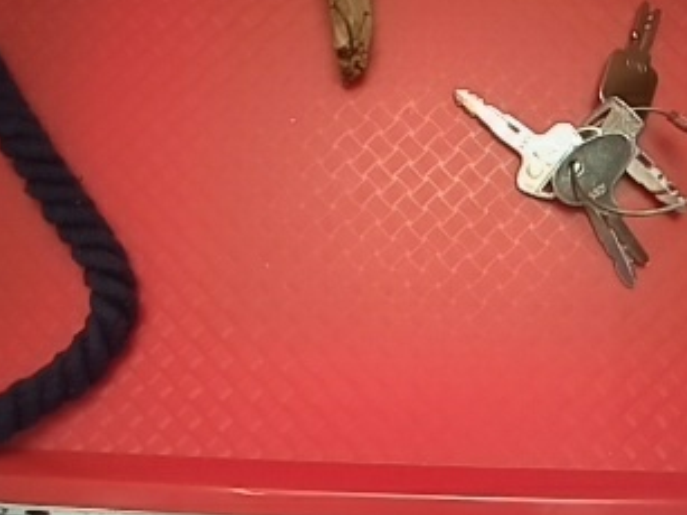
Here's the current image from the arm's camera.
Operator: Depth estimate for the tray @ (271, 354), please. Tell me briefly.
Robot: Around 0.280 m.
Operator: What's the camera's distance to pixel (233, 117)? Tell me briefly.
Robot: Maybe 0.295 m.
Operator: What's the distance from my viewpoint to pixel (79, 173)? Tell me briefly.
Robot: It's roughly 0.299 m from the lens.
